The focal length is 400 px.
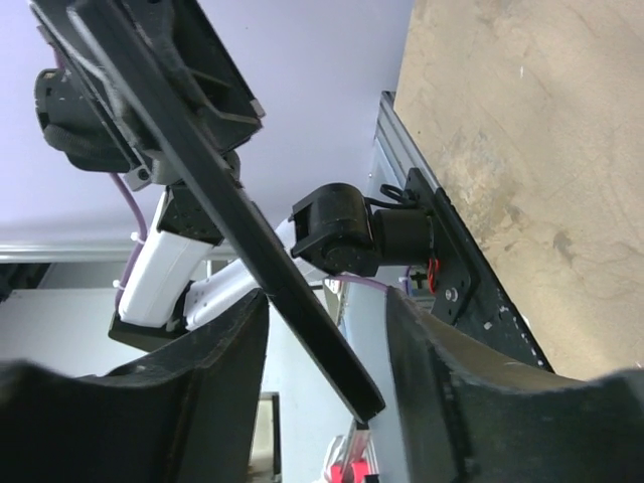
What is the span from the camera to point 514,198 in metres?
0.303

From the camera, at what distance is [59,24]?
6.72 inches

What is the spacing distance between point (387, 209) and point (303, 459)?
1.995 metres

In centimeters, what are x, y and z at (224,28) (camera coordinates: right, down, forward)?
(-14.2, -29.6, 52.9)

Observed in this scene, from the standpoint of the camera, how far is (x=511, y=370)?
0.240 ft

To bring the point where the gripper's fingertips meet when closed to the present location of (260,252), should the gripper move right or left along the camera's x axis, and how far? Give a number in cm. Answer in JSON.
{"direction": "left", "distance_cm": 1.9}

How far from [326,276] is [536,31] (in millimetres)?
273

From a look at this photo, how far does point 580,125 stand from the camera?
236 mm

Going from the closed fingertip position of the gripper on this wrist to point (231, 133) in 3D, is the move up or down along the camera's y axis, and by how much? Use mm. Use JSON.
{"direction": "up", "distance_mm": 70}

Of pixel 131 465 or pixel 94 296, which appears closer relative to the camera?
pixel 131 465

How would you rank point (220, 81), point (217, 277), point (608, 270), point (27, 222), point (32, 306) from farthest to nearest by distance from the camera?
point (32, 306) → point (27, 222) → point (217, 277) → point (608, 270) → point (220, 81)

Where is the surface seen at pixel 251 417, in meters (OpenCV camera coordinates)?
(-0.023, 0.049, 0.114)

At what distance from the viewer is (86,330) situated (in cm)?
255.0

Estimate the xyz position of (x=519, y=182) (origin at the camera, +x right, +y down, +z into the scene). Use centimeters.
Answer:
(14.2, -4.9, 29.5)

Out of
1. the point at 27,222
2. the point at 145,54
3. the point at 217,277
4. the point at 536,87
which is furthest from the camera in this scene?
the point at 27,222

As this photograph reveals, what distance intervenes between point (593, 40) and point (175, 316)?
44.0 centimetres

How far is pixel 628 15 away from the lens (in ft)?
0.668

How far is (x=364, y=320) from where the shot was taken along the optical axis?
2.521 ft

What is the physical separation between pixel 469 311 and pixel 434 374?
31.0 centimetres

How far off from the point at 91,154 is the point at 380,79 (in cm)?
45.5

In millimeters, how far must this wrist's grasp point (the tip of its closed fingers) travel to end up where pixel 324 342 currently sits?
31

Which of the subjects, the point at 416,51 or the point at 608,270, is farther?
the point at 416,51

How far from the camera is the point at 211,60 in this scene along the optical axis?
0.187 m

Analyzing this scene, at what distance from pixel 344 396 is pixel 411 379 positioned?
0.033 metres

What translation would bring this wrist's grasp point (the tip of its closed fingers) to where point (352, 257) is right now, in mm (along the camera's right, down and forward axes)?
(24, -9, 237)

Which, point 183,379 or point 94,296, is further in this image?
point 94,296

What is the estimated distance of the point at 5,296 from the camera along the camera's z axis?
2.681m
